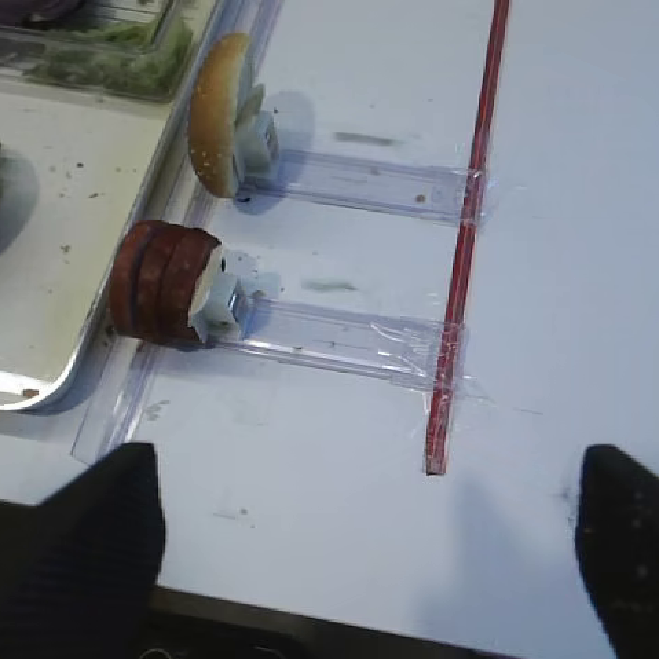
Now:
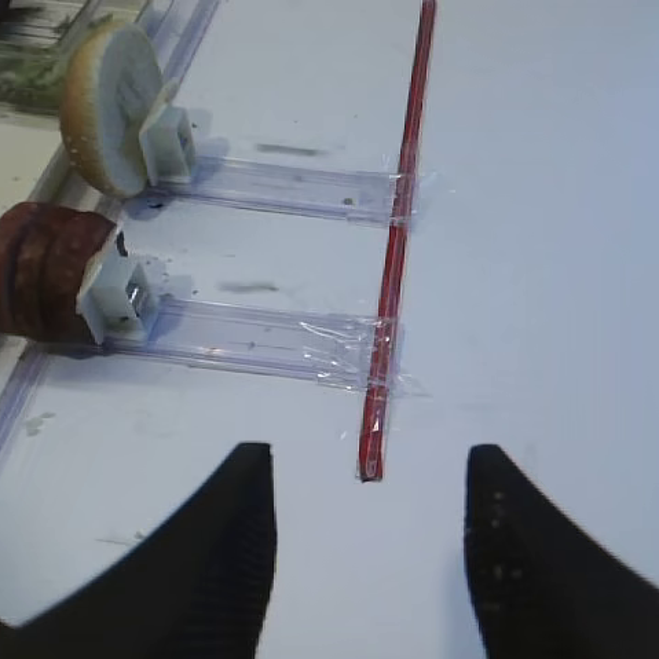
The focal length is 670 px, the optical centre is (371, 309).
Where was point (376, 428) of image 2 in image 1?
[440, 428]
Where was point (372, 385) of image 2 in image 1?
[438, 388]
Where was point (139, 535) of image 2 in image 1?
[244, 511]
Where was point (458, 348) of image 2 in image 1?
[518, 354]
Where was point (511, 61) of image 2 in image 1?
[590, 35]
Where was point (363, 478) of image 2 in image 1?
[429, 473]
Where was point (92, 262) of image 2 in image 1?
[200, 280]
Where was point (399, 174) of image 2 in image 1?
[470, 169]
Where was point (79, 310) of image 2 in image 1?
[190, 324]
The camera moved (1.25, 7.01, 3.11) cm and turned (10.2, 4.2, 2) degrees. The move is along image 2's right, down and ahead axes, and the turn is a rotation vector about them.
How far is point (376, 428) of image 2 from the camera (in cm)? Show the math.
In image 1: (440, 428)
Lens distortion: small
Corrected for the turn = (440, 428) rotated by (-10.2, -4.2, -2) degrees = (399, 554)
Parallax in y = 554 − 428 = 126 px
Pixels from centre = 554 − 309 = 245 px
Depth = (focal length × move down − pixels from centre × move ahead) ÷ parallax = (670 × 7.01 − 245 × 3.11) ÷ 126 = (4696.7 − 761.95) ÷ 126 = 3934.75 ÷ 126 = 31.2 cm
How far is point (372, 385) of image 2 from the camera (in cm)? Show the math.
In image 1: (438, 388)
Lens distortion: small
Corrected for the turn = (438, 388) rotated by (-10.2, -4.2, -2) degrees = (395, 511)
Parallax in y = 511 − 385 = 126 px
Pixels from centre = 511 − 309 = 202 px
Depth = (focal length × move down − pixels from centre × move ahead) ÷ parallax = (670 × 7.01 − 202 × 3.11) ÷ 126 = (4696.7 − 628.22) ÷ 126 = 4068.48 ÷ 126 = 32.3 cm
